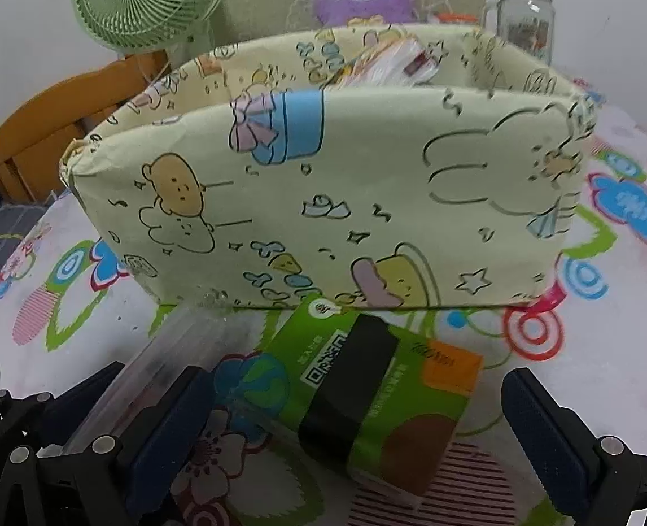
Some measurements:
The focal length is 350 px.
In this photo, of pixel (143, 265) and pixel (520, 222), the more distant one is pixel (143, 265).
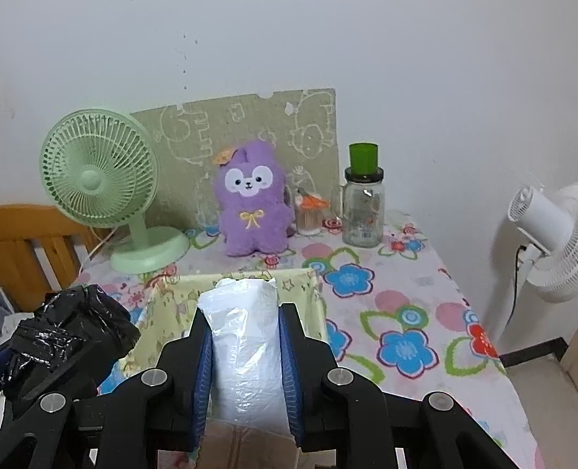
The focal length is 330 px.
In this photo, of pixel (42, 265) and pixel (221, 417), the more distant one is pixel (42, 265).
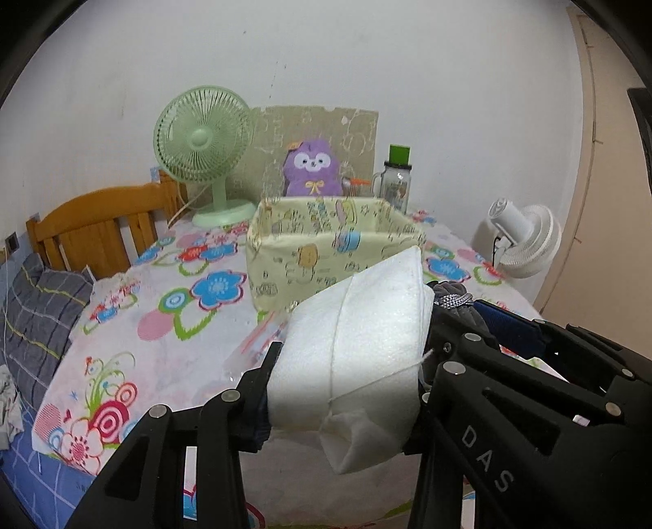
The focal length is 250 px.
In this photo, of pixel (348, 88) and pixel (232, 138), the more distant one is pixel (348, 88).
